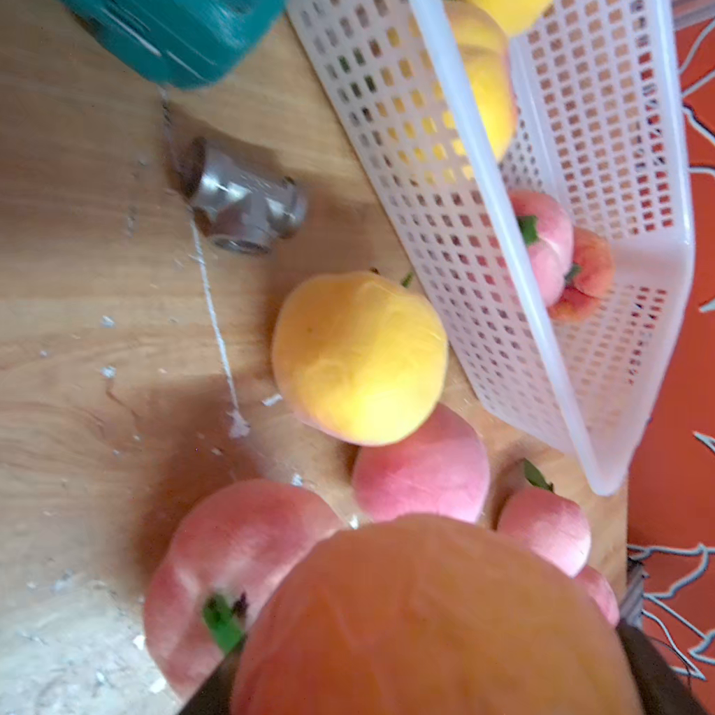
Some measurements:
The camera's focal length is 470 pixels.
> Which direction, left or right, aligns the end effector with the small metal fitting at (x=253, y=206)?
left
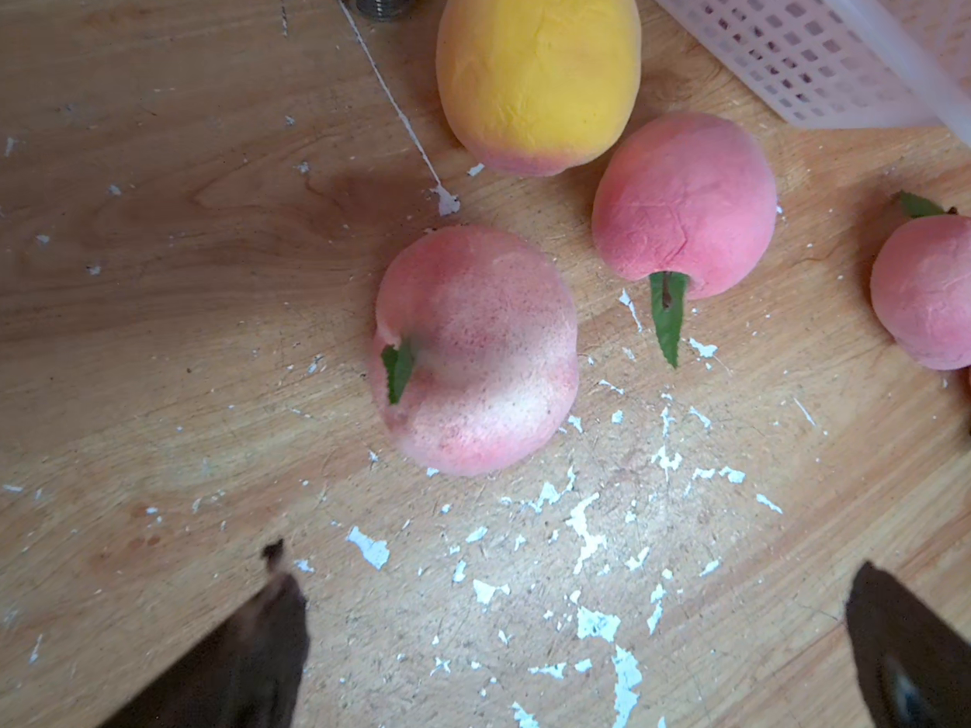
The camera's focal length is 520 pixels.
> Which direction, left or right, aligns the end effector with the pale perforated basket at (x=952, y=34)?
right
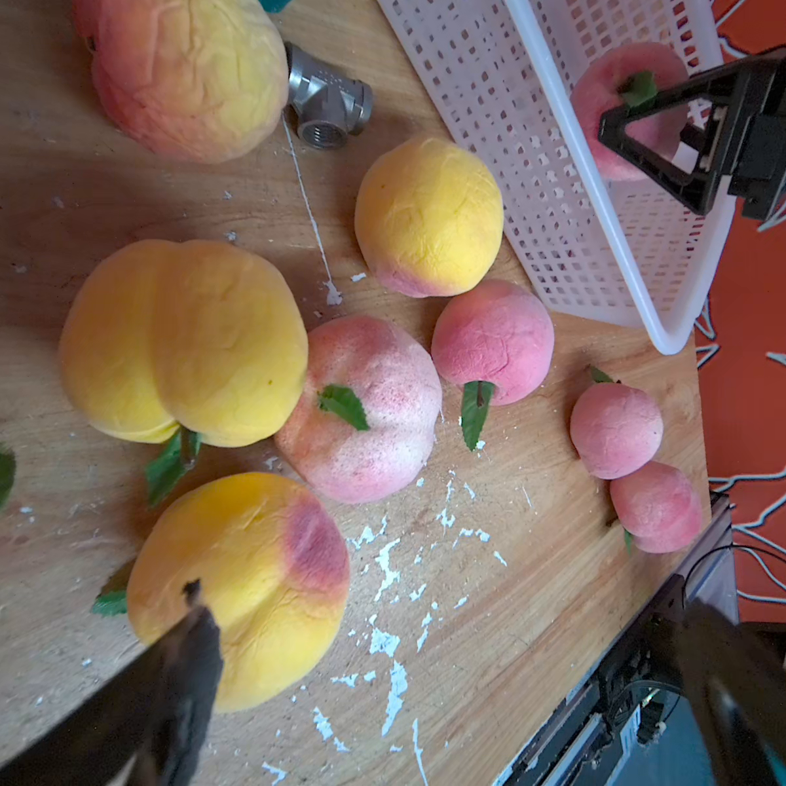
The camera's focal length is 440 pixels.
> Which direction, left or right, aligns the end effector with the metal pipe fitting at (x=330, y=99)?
left
